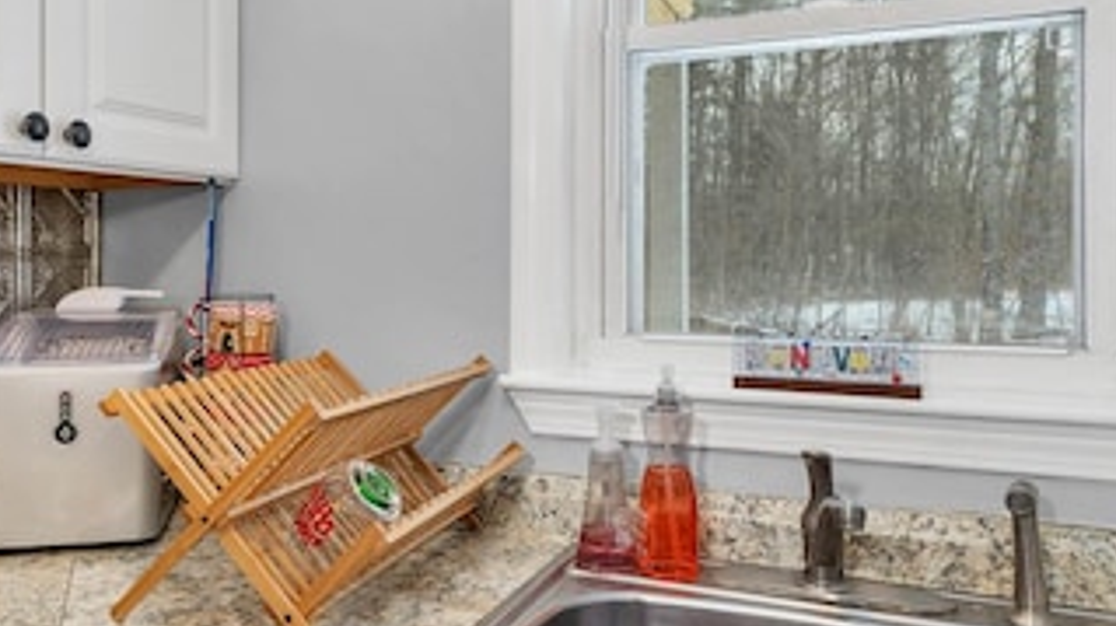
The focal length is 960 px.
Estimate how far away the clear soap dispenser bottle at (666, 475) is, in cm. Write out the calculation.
Edges: (669, 369), (669, 581)
Actual size ~ 26.8 cm
Size in pixels = 581 - 369 = 212 px
Depth = focal length * actual size / size in pixels = 960 * 26.8 / 212 = 121.4 cm
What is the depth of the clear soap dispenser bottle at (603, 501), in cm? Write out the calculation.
Edges: (615, 413), (602, 571)
Actual size ~ 20.5 cm
Size in pixels = sqrt((615 - 602)**2 + (571 - 413)**2) = 159 px
Depth = focal length * actual size / size in pixels = 960 * 20.5 / 159 = 123.8 cm
